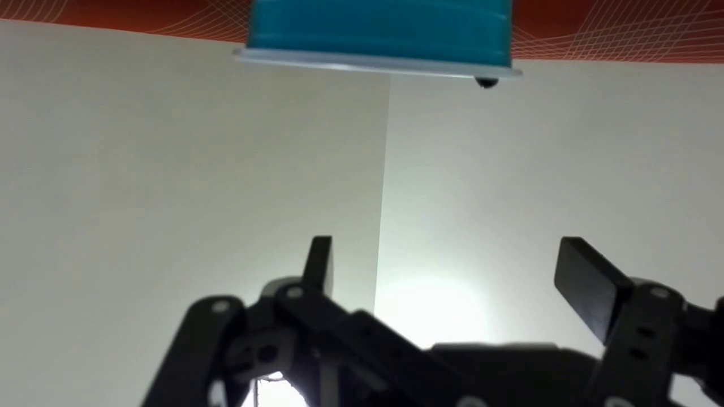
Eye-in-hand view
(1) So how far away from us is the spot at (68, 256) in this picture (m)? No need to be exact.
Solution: Roughly 1.12 m
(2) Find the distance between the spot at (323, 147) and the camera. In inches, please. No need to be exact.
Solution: Roughly 57 in
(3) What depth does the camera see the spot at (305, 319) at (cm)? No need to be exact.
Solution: Roughly 10 cm
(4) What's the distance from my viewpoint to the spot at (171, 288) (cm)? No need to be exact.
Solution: Roughly 131 cm
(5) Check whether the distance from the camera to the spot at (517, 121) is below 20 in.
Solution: No
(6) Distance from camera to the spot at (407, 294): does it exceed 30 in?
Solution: Yes
